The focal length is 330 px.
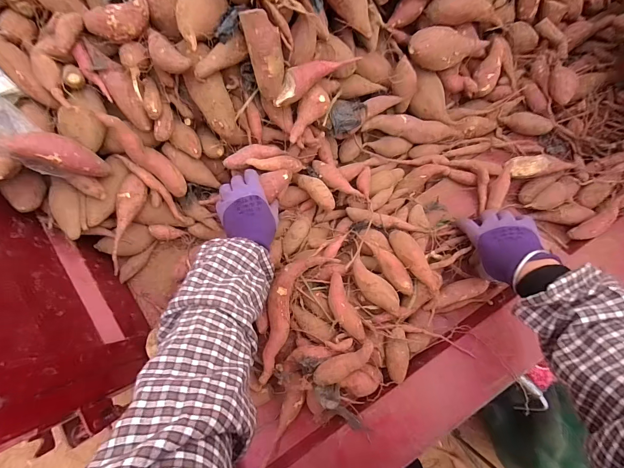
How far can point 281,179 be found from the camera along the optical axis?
21.59 inches

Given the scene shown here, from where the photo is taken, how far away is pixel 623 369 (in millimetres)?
289

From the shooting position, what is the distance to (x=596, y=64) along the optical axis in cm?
64.3

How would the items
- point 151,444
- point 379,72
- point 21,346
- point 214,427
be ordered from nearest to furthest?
point 151,444, point 214,427, point 21,346, point 379,72

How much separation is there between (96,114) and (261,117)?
25.7 centimetres

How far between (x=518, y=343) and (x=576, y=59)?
23.56 inches

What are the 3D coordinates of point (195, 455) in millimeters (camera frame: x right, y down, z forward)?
(-82, 157, 230)

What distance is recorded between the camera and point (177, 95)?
54.2cm

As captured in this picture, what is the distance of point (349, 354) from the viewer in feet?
1.570

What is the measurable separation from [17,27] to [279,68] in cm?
40.2

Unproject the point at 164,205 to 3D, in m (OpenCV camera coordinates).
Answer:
(-0.269, -0.053, 0.596)

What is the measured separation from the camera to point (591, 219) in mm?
546

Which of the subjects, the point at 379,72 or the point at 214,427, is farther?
the point at 379,72

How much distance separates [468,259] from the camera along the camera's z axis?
0.568m

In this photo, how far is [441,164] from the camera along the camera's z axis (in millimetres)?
615

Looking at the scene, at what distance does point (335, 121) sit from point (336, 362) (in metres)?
0.406

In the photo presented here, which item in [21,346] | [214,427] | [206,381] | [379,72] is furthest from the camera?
[379,72]

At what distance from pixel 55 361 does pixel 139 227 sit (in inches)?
10.16

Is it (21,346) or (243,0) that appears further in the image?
(243,0)

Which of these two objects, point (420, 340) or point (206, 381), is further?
point (420, 340)

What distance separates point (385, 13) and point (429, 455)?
1424 mm

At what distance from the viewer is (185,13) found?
0.467 meters

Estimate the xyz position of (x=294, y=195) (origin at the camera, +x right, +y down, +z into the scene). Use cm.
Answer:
(-3.2, -7.1, 60.2)
